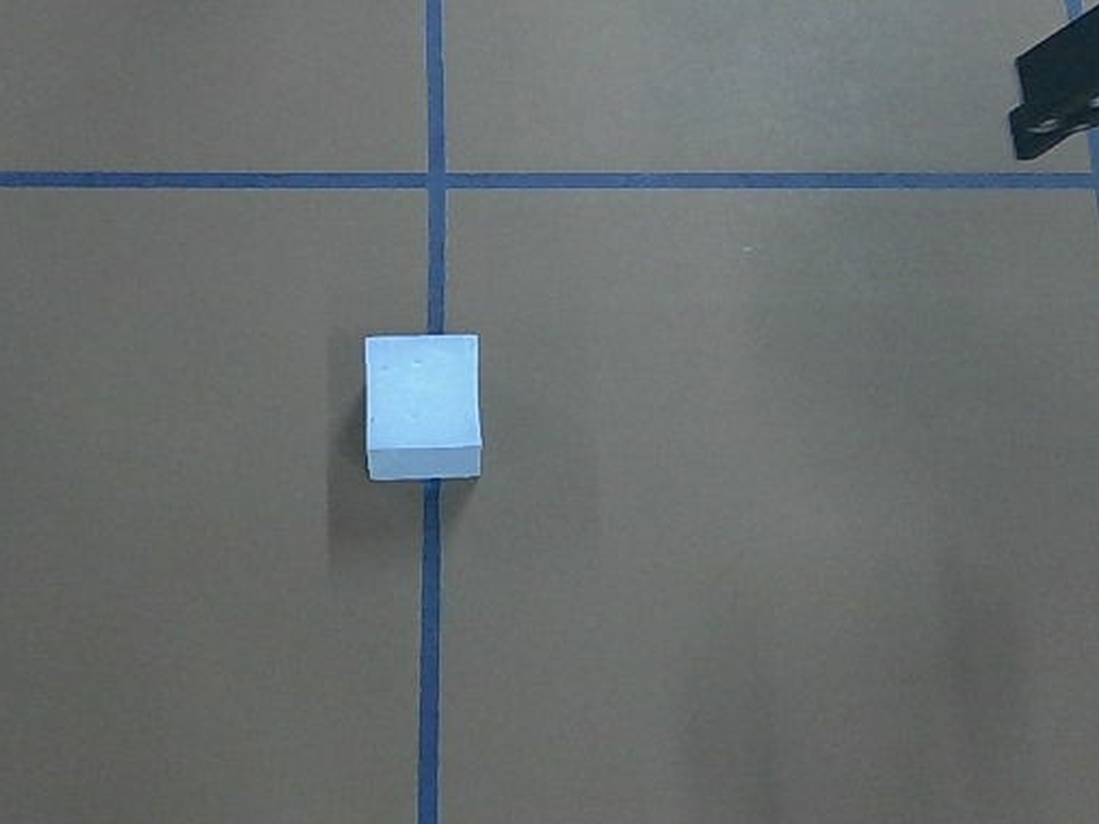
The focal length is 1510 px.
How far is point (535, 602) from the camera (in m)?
0.81
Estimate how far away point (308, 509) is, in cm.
82.6
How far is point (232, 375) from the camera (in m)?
0.86
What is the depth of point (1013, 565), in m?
0.82
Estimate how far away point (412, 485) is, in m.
0.83
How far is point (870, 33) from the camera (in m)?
0.94
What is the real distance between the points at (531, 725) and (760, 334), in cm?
25.7
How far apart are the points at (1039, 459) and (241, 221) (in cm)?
47.4
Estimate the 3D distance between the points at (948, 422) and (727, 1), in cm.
29.6
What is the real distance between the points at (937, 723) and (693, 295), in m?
0.27
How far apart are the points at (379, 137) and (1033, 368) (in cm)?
40.2
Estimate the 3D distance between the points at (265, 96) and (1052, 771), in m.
0.58
